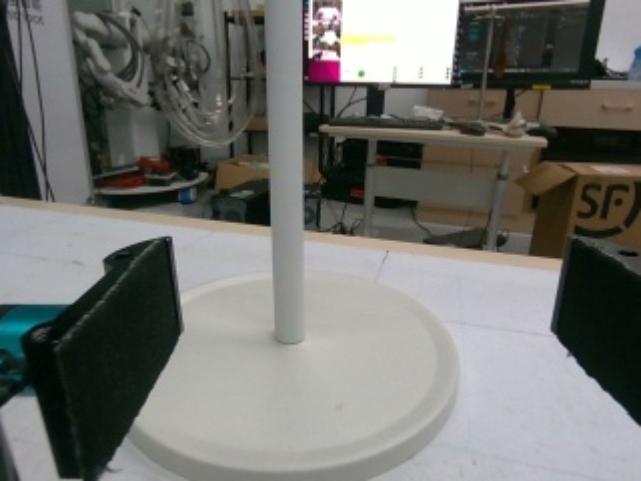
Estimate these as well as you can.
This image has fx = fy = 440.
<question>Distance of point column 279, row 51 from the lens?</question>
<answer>About 21.4 centimetres</answer>
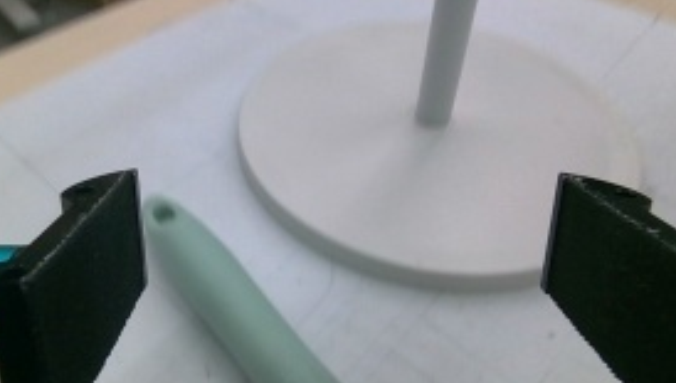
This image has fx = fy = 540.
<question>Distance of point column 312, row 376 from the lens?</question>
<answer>About 17.2 centimetres</answer>
